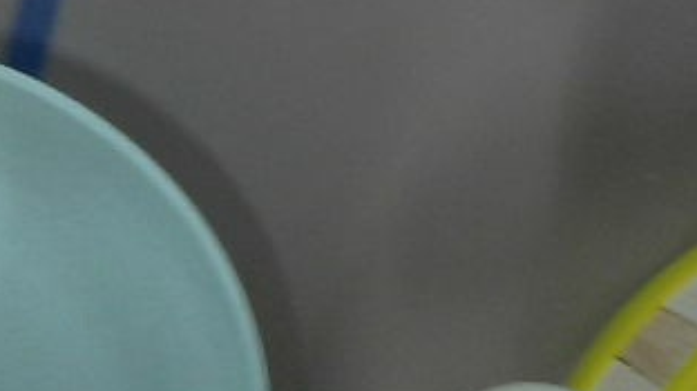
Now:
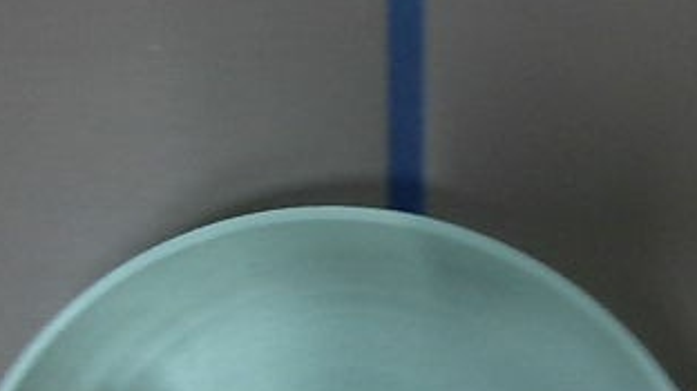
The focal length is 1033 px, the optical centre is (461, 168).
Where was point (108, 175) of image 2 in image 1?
out of view
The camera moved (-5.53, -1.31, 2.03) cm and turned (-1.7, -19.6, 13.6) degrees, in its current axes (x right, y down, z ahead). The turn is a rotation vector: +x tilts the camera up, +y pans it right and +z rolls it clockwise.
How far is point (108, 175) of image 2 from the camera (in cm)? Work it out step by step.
Same point in image 1: out of view, so can't triangulate
Estimated depth ≈ 28.2 cm
